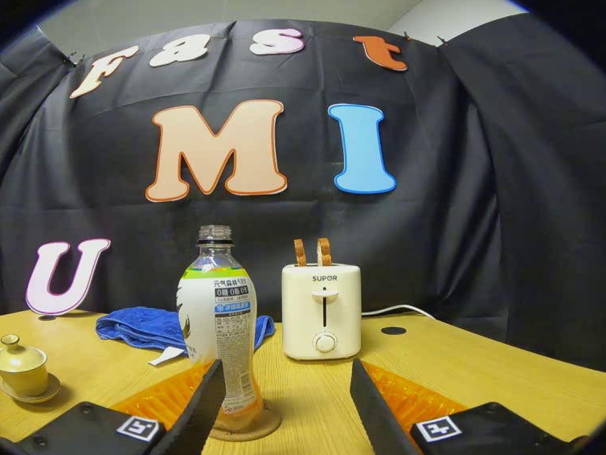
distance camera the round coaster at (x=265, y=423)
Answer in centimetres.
~21.2 centimetres
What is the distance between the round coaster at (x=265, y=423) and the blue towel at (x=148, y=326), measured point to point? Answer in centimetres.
~41.2 centimetres
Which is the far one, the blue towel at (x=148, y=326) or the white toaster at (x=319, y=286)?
The blue towel
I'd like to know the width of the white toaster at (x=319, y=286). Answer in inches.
~5.0 inches
